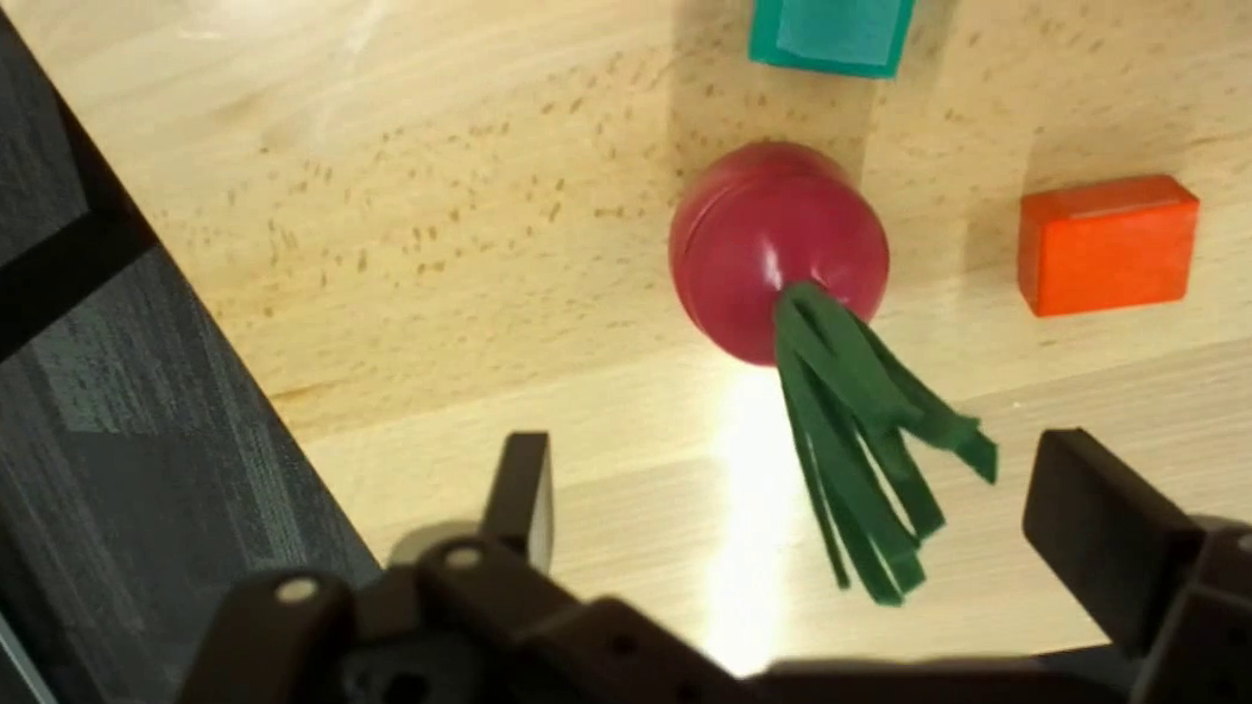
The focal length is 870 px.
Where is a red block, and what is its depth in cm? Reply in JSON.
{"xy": [1105, 233], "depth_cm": 21.8}
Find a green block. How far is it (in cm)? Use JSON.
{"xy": [835, 37], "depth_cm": 19.0}
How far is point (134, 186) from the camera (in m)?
0.254
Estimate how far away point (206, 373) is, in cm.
135.7
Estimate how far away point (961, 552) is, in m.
0.308
